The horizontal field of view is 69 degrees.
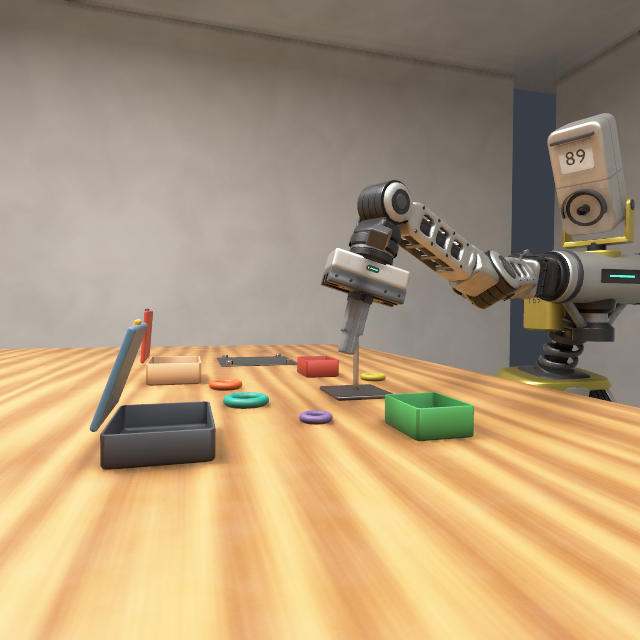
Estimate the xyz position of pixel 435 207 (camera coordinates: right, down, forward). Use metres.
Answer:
(0.888, -0.865, 3.601)

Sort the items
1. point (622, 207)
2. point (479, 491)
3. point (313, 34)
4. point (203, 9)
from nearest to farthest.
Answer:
point (479, 491), point (622, 207), point (203, 9), point (313, 34)

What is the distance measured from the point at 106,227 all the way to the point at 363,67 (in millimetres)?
2138

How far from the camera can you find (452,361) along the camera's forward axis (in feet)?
12.045

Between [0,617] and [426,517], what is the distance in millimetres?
270

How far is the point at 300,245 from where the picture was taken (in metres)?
3.319

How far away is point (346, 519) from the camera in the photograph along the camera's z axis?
0.351 metres

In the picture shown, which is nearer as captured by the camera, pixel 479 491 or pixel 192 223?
pixel 479 491

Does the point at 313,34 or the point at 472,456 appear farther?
the point at 313,34

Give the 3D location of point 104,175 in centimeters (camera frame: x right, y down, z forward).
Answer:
(-136.4, -91.4, 296.3)

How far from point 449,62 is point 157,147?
227.2 cm

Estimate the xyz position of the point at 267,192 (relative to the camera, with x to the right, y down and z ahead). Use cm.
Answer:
(-36.4, -88.4, 324.7)

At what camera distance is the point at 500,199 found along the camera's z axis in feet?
12.327

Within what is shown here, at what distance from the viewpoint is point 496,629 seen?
0.231 meters

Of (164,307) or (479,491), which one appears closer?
(479,491)

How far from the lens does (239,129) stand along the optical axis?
3.185 m

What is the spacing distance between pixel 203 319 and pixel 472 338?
2078 millimetres

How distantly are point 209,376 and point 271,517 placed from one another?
77.2cm

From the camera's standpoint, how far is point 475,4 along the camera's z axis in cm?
289.3

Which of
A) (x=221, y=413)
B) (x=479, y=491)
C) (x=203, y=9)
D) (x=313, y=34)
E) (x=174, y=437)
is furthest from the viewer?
(x=313, y=34)

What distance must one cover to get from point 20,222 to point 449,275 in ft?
9.677

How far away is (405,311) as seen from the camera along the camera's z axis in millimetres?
3552

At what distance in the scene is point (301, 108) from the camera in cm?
329.9
